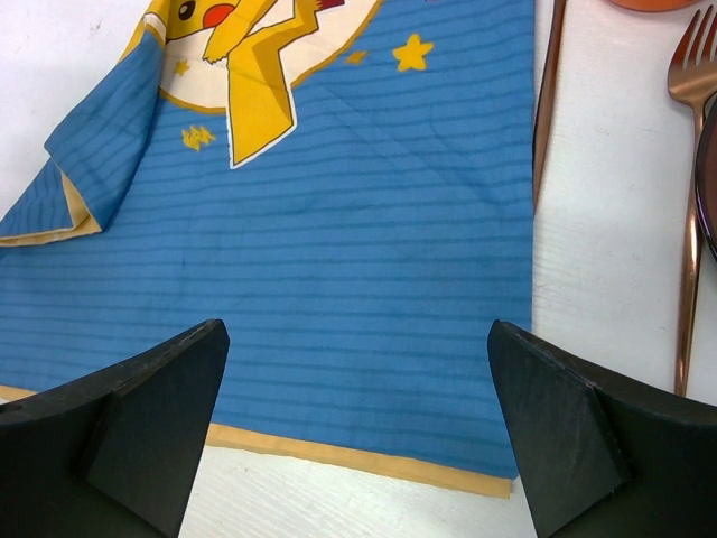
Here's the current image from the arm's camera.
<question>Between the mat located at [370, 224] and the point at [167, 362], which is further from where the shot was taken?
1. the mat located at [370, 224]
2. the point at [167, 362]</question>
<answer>1</answer>
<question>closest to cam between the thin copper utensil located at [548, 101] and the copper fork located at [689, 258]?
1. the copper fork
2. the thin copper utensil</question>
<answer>1</answer>
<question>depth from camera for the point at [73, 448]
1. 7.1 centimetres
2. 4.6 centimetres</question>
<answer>1</answer>
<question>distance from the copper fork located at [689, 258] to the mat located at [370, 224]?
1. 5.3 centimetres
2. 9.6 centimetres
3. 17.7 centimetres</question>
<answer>3</answer>
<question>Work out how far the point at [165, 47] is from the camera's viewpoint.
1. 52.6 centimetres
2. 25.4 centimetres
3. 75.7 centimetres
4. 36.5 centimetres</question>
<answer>4</answer>
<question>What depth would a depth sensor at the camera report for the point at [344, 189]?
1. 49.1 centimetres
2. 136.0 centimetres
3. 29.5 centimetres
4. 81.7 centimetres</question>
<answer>3</answer>
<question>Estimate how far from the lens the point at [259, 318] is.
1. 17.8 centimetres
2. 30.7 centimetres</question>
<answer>2</answer>
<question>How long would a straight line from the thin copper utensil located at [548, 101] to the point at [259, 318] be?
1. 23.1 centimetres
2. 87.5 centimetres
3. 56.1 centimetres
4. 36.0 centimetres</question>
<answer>1</answer>
